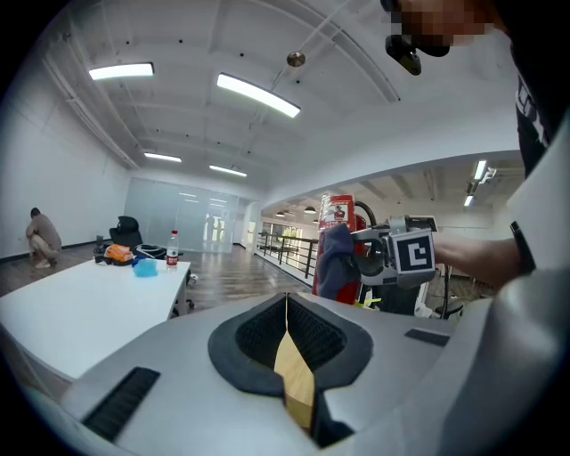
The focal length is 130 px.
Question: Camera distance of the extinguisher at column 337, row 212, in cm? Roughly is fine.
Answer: about 35 centimetres

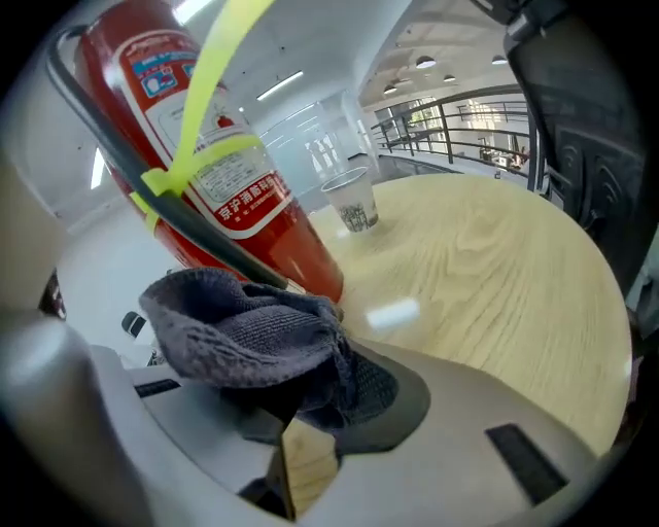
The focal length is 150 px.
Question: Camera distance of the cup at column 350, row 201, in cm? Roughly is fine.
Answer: about 22 centimetres

